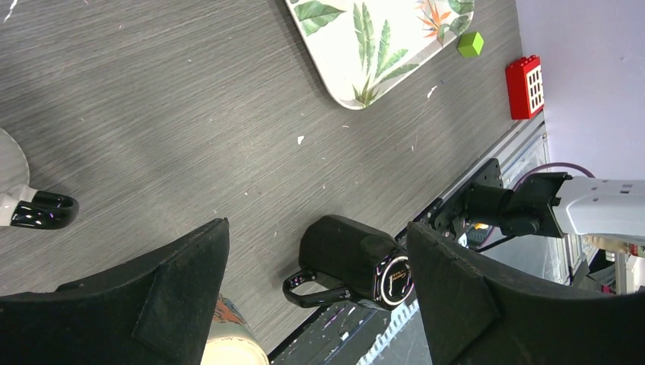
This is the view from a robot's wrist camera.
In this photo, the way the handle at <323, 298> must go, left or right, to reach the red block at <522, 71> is right.
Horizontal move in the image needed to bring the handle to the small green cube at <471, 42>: right.
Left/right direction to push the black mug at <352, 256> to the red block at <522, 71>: right.
